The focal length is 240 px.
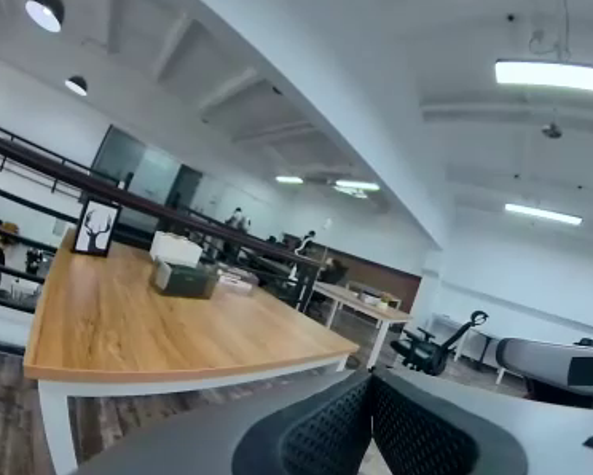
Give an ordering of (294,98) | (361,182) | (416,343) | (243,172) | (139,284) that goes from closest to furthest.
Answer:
(139,284)
(294,98)
(416,343)
(361,182)
(243,172)

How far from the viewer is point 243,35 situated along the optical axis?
138.2cm

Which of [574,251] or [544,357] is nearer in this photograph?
[544,357]

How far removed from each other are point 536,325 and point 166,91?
984.6cm

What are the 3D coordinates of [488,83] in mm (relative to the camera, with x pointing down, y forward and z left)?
(-1876, 1968, -2090)

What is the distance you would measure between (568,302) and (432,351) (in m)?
3.68

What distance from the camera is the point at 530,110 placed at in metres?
1.81

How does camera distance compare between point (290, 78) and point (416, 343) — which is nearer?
point (290, 78)

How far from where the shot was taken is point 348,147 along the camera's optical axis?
7.503 ft

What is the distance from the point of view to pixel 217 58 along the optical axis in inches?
156.14

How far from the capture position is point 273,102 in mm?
4663

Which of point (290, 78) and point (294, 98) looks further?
point (294, 98)

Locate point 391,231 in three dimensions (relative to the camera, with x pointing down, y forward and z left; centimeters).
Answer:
(-15.1, 557.8, -229.0)

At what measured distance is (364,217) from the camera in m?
6.08

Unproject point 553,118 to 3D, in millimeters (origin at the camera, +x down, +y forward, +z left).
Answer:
(-1421, 1559, -2713)

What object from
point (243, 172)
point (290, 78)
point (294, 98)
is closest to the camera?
point (290, 78)

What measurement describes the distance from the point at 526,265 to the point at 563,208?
4.538ft

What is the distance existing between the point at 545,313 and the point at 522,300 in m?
0.56

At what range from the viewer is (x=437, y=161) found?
3594mm

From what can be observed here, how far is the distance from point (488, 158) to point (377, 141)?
7.147ft

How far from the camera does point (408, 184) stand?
312.5 cm

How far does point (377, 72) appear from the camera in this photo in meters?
2.26

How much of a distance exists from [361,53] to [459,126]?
1.85 metres
